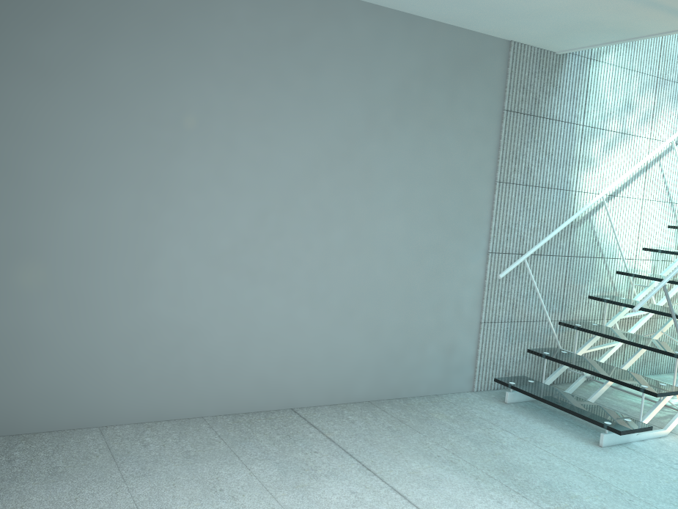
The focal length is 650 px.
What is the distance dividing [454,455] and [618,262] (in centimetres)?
212

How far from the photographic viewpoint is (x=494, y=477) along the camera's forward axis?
2.61 meters

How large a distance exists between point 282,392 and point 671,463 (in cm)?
180

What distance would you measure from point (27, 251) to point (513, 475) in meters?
2.12

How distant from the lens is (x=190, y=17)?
107 inches

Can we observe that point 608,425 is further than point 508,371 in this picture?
No

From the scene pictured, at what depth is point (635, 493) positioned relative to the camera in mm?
2584

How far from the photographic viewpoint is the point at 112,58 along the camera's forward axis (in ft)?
8.50

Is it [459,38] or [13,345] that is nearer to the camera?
[13,345]

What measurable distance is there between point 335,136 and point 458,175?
79 cm

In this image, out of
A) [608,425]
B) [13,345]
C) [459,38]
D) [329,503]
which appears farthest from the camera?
[459,38]

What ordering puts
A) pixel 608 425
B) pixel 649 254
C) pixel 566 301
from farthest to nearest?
pixel 649 254 → pixel 566 301 → pixel 608 425

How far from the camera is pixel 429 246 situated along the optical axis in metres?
3.49

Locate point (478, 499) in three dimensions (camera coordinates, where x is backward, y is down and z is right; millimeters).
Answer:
(-2403, 896, 510)

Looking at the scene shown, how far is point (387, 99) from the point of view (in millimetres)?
3242

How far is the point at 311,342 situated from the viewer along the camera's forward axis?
321cm

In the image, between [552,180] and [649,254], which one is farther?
[649,254]

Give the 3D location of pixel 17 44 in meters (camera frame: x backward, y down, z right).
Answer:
(-2.42, -0.79, -1.21)

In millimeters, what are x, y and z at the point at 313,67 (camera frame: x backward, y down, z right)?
(-3021, -876, -120)

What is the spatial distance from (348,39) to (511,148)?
1185 millimetres

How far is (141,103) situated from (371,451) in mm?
1737

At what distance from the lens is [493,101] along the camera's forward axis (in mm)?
3580

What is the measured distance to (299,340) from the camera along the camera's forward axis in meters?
3.17
